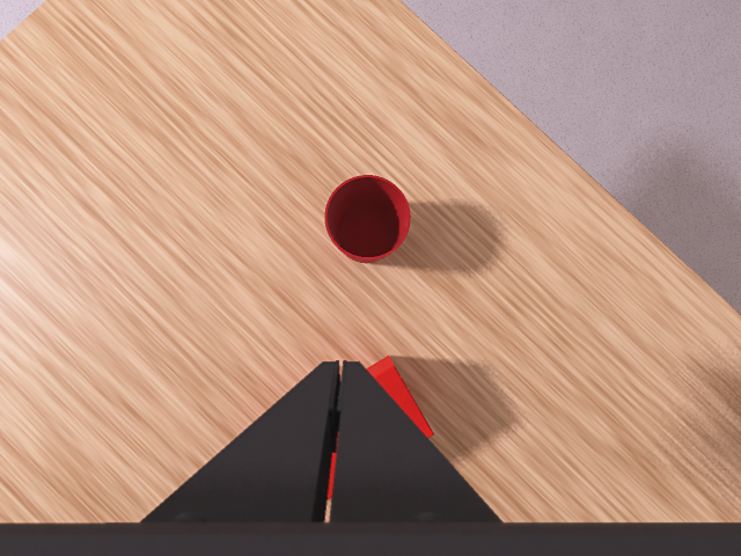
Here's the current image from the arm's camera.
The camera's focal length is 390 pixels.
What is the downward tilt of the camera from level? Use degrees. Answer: 86
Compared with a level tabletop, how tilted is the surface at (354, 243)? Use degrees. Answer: 0
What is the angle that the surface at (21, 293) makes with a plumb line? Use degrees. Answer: 90
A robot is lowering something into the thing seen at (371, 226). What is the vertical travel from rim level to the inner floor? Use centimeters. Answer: 4.4
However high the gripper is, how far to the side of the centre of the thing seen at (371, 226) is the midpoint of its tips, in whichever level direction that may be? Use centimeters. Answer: 7.2
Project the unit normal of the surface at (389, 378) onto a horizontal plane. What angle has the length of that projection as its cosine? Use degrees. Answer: 89
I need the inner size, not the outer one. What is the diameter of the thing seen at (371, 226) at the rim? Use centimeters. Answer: 4.6
